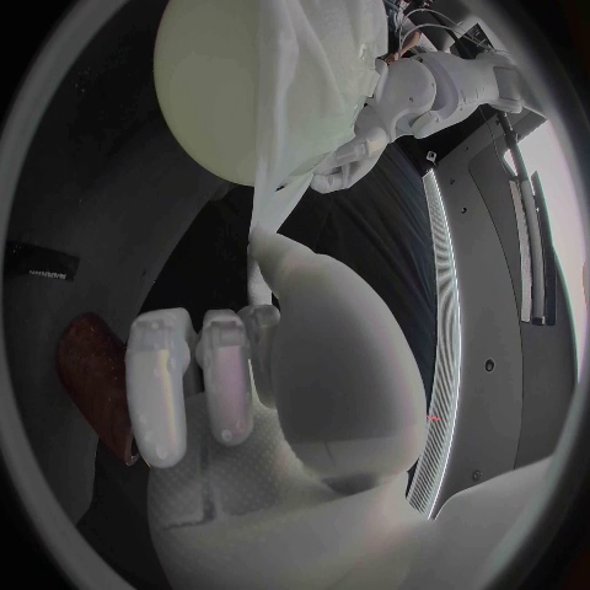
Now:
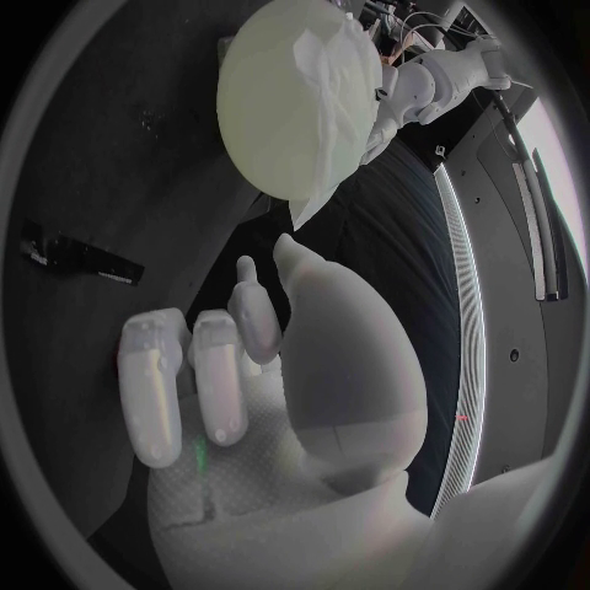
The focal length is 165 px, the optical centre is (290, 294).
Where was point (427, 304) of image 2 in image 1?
[404, 304]
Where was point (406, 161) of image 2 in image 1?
[396, 160]
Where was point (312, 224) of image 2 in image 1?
[293, 212]
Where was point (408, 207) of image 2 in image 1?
[394, 206]
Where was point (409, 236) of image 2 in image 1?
[393, 235]
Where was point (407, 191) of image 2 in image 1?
[394, 190]
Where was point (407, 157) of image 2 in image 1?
[398, 157]
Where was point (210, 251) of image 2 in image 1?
[172, 237]
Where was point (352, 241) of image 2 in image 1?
[333, 233]
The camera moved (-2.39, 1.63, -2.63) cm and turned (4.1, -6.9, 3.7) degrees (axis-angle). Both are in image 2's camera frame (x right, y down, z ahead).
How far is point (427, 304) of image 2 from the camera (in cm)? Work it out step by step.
In image 1: (404, 304)
Lens distortion: too large to triangulate
Depth by eye ≈ 86.6 cm
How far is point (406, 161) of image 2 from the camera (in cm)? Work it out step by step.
In image 1: (396, 160)
Lens distortion: too large to triangulate
Depth by eye ≈ 133.0 cm
